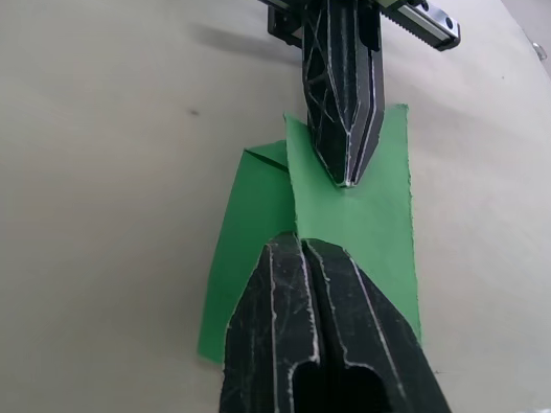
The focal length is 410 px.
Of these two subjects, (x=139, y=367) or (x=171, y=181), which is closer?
(x=139, y=367)

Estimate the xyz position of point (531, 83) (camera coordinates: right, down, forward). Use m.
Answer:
(0.202, -0.097, 0.316)

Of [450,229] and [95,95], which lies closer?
[95,95]

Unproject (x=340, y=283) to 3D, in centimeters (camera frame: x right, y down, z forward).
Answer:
(1.1, 1.3, 7.1)

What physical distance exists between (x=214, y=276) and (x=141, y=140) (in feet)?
0.167

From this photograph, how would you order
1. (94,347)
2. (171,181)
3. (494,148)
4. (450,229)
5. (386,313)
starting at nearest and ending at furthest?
(386,313) < (94,347) < (171,181) < (450,229) < (494,148)

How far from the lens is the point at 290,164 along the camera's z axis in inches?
5.37

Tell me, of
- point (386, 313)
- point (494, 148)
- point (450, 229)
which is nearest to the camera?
point (386, 313)

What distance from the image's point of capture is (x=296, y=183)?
0.133 meters

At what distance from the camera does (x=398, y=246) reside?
14.7 cm

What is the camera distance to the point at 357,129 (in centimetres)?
14.6

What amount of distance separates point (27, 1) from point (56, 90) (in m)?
0.043

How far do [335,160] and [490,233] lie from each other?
9.3 cm

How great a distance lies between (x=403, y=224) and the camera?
153mm

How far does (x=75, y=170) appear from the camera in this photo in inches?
4.65

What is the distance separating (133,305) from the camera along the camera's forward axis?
0.106 meters

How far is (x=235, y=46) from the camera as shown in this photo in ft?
0.592

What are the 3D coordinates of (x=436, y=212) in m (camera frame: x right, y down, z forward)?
(0.069, 0.003, 0.176)

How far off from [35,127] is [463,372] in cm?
15.8

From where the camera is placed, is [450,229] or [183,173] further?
[450,229]

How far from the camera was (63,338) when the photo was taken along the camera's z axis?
0.096 m

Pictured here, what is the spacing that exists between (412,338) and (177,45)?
0.145 meters

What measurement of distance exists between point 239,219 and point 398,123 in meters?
0.096
